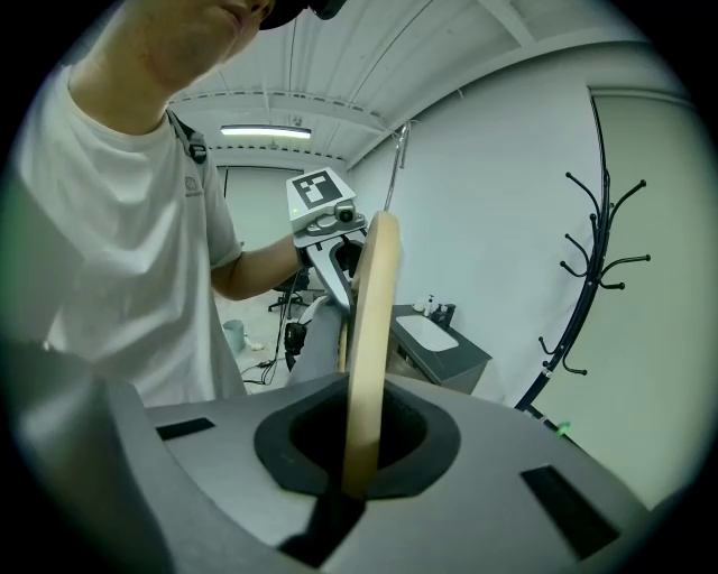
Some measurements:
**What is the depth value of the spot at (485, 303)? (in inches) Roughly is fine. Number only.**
38

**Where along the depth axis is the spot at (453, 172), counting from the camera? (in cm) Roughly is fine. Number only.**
118

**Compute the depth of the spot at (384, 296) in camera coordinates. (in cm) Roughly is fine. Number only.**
9

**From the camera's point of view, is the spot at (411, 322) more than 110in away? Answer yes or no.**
no

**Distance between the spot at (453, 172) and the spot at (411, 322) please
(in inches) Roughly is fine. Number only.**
52

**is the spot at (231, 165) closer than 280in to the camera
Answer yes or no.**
yes

